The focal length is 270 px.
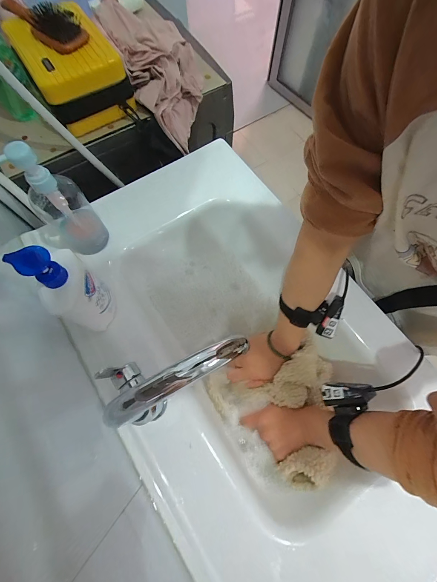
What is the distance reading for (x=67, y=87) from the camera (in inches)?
17.73

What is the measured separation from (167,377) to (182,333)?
1.038ft

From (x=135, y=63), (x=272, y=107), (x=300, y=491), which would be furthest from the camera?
(x=272, y=107)

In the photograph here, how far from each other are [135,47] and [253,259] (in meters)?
0.481

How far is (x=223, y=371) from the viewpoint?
0.509 meters

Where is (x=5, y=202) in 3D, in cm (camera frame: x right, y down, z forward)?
(-41.6, -17.5, 52.8)

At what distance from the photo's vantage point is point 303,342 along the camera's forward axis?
0.489 metres

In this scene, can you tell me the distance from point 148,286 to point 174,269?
0.209 ft

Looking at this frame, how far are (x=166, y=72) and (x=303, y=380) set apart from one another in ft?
2.114

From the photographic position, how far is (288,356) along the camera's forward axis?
19.28 inches

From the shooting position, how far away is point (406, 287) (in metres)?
0.444

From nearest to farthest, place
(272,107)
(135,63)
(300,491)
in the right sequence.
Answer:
1. (300,491)
2. (135,63)
3. (272,107)

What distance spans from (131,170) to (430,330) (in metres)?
0.679

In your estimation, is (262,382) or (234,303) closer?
(262,382)

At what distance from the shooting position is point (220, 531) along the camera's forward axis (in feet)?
1.402

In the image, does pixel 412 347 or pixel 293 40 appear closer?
pixel 412 347

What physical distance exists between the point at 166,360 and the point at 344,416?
0.310 m

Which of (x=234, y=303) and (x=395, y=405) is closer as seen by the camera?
(x=395, y=405)

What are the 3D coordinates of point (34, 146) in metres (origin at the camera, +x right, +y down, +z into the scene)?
(-0.372, -0.294, 0.539)

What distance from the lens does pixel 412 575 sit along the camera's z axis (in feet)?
1.354

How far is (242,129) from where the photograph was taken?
1606 mm

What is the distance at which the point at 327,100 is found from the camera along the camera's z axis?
0.214 meters

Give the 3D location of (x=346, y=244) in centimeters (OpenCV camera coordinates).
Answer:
(16.7, -6.1, 34.1)
